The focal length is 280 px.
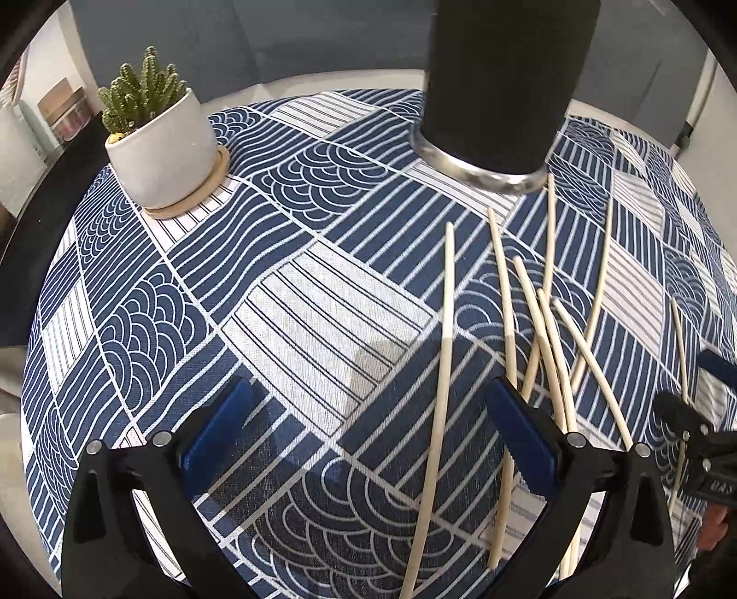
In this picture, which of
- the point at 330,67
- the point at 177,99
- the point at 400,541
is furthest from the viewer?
the point at 330,67

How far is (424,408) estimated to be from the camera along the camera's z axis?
10.8 cm

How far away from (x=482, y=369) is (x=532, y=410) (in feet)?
0.12

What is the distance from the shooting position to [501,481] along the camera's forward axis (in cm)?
9.1

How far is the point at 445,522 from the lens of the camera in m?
0.09

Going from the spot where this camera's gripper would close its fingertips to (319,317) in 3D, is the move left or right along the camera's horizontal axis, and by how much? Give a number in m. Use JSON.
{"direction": "left", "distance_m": 0.021}

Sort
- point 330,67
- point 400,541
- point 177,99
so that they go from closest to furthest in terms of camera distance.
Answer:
point 400,541, point 177,99, point 330,67

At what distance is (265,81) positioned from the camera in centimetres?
26.4

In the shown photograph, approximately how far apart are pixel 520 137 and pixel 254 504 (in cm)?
23.9

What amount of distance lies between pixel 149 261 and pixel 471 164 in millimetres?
224

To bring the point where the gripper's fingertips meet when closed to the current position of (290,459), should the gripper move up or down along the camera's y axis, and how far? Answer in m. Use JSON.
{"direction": "down", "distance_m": 0.029}

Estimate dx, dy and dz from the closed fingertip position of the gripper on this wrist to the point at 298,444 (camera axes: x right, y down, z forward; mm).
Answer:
(-27, 23, -29)

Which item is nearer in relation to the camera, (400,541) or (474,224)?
(400,541)

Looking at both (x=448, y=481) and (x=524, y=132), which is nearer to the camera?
(x=448, y=481)

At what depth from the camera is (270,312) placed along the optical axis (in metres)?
0.13

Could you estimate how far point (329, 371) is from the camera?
116 millimetres

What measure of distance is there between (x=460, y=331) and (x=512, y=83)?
14.0 centimetres

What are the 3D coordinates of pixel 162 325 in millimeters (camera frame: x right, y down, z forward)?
(-111, 14, 124)

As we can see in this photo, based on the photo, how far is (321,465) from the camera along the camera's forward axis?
9.8 centimetres

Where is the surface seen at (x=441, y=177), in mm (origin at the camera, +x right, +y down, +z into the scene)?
(50, -82, 173)

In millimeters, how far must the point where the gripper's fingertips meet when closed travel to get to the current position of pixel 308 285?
50

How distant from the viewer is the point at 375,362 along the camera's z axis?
0.385 ft

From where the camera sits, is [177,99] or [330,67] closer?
[177,99]

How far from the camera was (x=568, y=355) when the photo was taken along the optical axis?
0.12m

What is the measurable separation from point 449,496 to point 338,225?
0.470 feet

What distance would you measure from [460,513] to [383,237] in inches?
5.41

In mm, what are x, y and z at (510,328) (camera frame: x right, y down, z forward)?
(67, 13, 120)
